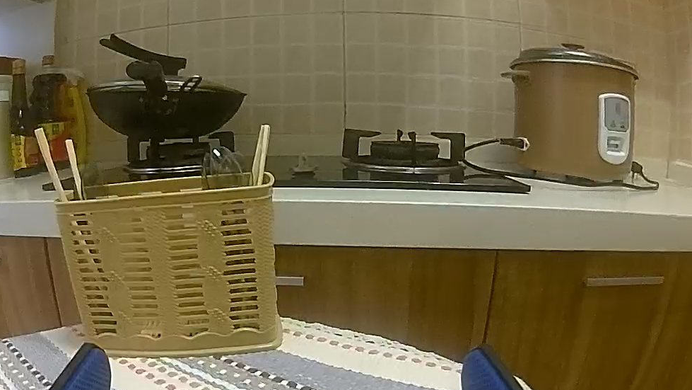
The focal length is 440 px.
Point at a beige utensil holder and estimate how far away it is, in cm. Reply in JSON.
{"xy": [171, 265], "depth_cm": 34.4}
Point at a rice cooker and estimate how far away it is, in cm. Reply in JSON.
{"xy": [572, 93], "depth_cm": 62.2}
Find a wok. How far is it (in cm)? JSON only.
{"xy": [155, 102], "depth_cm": 66.0}
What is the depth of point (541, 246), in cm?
44.7
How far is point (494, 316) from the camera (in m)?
0.494
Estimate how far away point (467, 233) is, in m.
0.456
